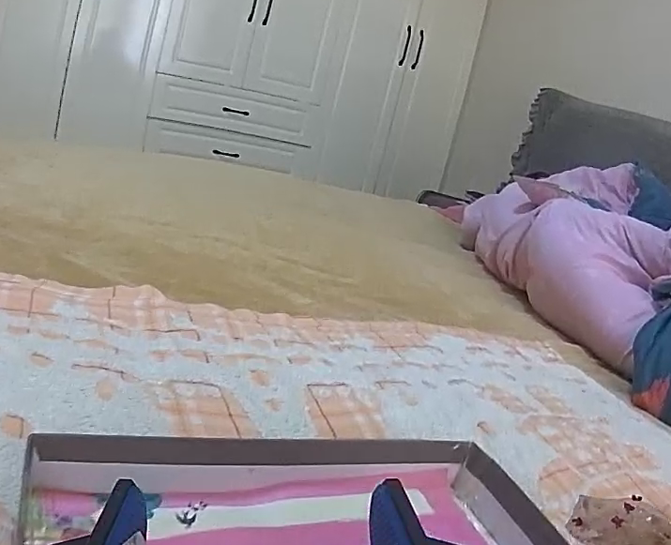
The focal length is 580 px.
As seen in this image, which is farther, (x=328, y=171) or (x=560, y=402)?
(x=328, y=171)

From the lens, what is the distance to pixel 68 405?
1.152 ft

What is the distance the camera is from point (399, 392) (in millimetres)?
511

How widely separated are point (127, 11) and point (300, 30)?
0.803 m

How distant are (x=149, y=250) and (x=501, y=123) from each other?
239.4 cm

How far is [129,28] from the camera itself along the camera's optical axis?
2.302 meters

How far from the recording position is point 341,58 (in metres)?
2.703

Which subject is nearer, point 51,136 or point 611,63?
point 611,63

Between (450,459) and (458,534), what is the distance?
0.191 feet

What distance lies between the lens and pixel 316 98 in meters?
2.733

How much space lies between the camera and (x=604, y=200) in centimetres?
159.5

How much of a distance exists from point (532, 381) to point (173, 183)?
866mm

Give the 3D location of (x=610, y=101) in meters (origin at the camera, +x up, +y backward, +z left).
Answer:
(0.731, -2.139, -1.146)

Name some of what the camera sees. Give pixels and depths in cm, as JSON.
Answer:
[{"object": "tray", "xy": [514, 510], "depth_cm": 35.3}]

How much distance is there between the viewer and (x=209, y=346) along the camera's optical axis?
1.606 ft

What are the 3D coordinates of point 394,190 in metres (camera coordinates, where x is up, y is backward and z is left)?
(0.434, -3.043, -0.316)

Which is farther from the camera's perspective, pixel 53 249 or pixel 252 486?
pixel 53 249

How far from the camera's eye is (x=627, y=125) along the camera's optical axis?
1.872 metres
